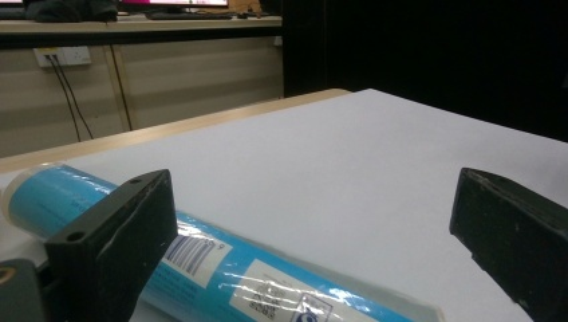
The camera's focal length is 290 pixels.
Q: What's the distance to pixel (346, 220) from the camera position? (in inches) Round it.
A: about 11 in
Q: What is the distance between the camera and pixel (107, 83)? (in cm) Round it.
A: about 128 cm
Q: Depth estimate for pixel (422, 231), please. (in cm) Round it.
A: about 27 cm
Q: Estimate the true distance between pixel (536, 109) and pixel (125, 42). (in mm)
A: about 1412 mm
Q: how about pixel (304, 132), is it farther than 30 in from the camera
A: no
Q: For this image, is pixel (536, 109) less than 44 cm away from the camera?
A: no
